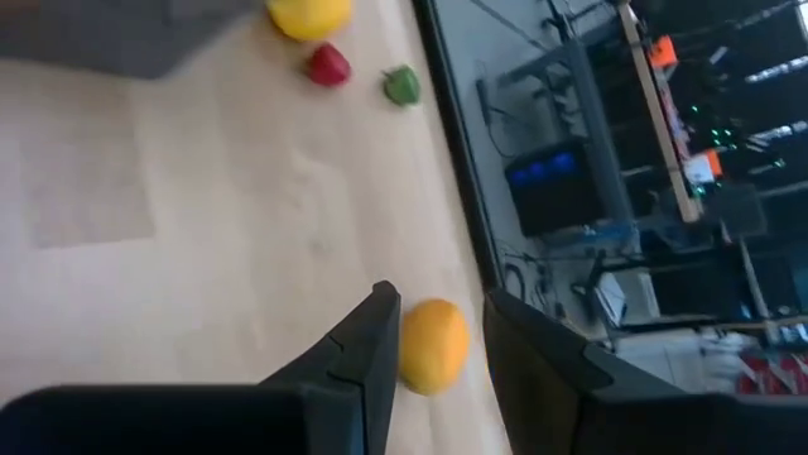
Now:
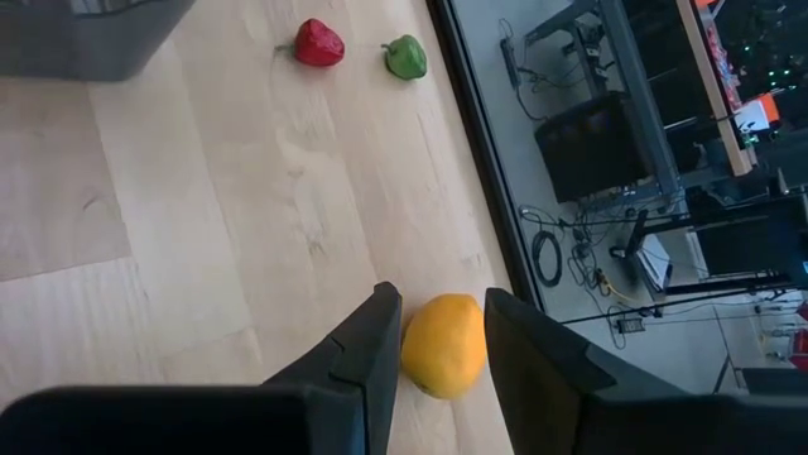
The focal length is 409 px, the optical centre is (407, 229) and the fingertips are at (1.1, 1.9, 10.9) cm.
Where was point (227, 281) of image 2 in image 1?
[238, 271]
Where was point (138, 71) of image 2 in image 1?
[173, 71]
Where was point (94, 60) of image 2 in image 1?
[140, 58]
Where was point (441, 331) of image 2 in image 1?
[426, 331]
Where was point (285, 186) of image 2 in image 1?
[293, 189]
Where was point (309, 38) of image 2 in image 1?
[322, 60]
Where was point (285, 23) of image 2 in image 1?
[301, 44]
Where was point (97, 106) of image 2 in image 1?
[134, 101]
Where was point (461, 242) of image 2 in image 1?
[443, 255]
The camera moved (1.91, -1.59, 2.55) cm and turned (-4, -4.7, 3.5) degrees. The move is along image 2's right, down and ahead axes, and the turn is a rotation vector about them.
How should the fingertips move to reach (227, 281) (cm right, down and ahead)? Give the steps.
In image 1: (238, 271)
Lens distortion: small
Without the rotation = (238, 271) rotated by (4, 4.7, -3.5) degrees = (279, 250)
Disparity in x = 279 - 227 = 52 px
Pixels from centre = 279 - 407 = -128 px
Depth = (focal length * move right - pixels from centre * move ahead) / disparity = (409 * 1.91 - (-128) * 2.55) / 52 = (781.19 - (-326.4)) / 52 = 1107.59 / 52 = 21.3 cm
Right of the camera = (x - centre x) * depth / focal length = (227 - 407) * 21.3 / 409 = -9.4 cm
Down from the camera = (y - centre y) * depth / focal length = (281 - 229) * 21.3 / 409 = 2.7 cm
Offset = (right, down, depth) - fingertips = (-9.4, 2.7, 21.3) - (1.1, 1.9, 10.9) = (-10.5, 0.8, 10.4) cm
Between the fingers? no
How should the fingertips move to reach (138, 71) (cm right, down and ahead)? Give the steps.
In image 1: (173, 71)
Lens distortion: small
Without the rotation = (173, 71) rotated by (4, 4.7, -3.5) degrees = (200, 59)
Disparity in x = 200 - 138 = 62 px
Pixels from centre = 200 - 407 = -207 px
Depth = (focal length * move right - pixels from centre * move ahead) / disparity = (409 * 1.91 - (-207) * 2.55) / 62 = (781.19 - (-527.85)) / 62 = 1309.04 / 62 = 21.1 cm
Right of the camera ~ -14.1 cm
Down from the camera ~ -8.2 cm
Offset = (right, down, depth) - fingertips = (-14.1, -8.2, 21.1) - (1.1, 1.9, 10.9) = (-15.2, -10.1, 10.2) cm
Between the fingers? no
